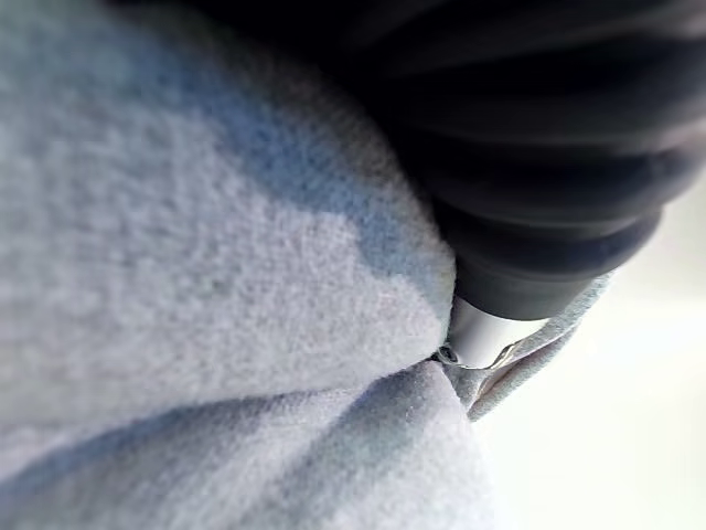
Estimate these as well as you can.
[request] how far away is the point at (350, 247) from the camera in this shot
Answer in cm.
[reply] 6.4 centimetres
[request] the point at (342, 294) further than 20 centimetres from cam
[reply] Nope
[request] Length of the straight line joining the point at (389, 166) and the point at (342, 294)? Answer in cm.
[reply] 2.7 centimetres
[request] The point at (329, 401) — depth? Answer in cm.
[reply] 7.3 centimetres
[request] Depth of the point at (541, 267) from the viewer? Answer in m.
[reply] 0.066 metres
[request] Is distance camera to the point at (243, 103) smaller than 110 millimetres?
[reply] Yep
